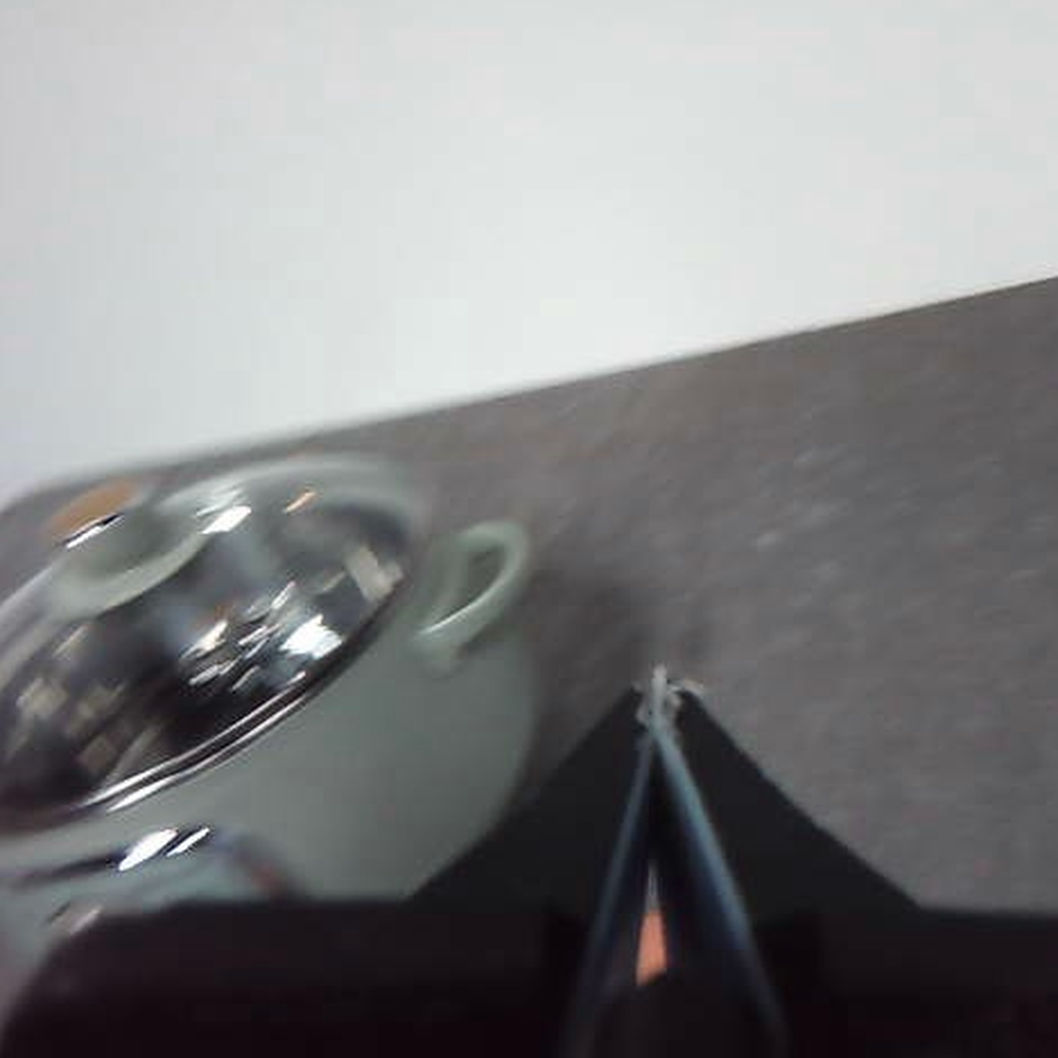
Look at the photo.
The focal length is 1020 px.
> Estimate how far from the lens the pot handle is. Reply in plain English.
The distance between the camera and the pot handle comes out to 39.6 centimetres.
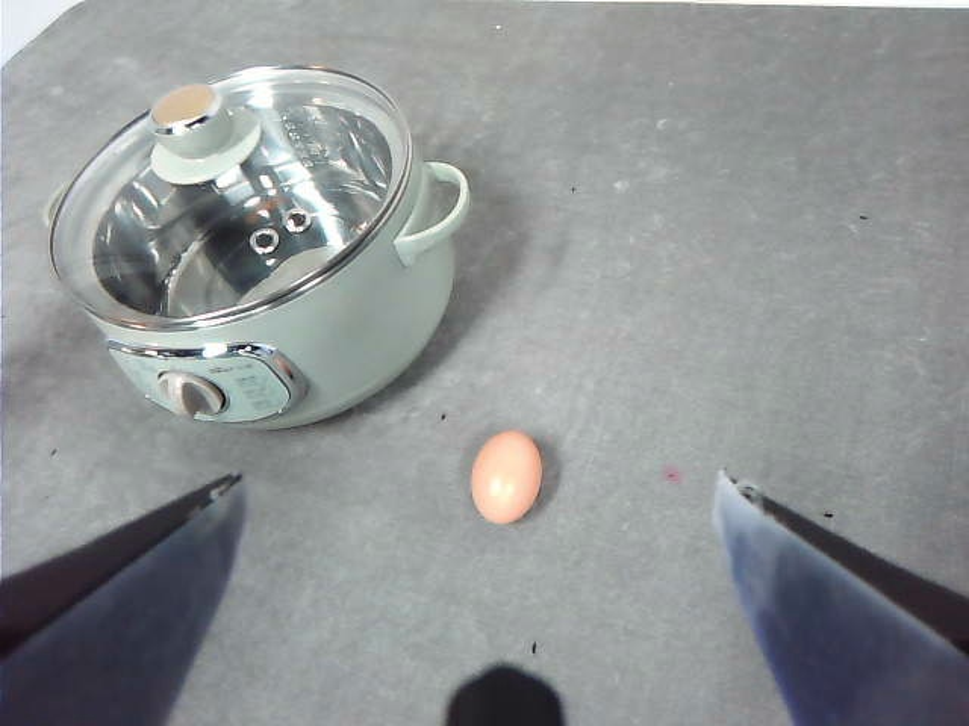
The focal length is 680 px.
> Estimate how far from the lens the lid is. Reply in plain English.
The distance between the camera and the lid comes out to 51.2 centimetres.
